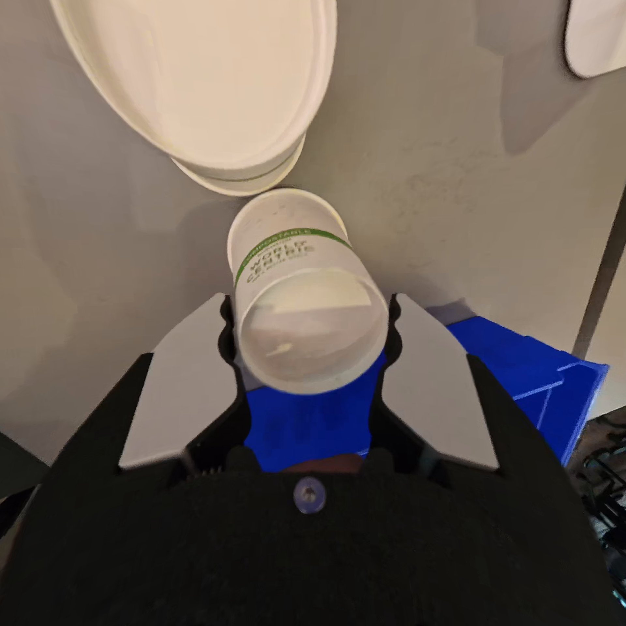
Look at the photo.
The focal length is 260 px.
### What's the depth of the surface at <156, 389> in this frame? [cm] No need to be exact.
roughly 7 cm

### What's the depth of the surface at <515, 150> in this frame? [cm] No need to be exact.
roughly 20 cm

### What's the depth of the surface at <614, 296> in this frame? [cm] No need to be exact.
roughly 30 cm

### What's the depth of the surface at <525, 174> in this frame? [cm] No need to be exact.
roughly 21 cm

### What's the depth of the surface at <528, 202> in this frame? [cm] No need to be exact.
roughly 22 cm

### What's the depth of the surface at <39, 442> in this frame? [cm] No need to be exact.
roughly 23 cm

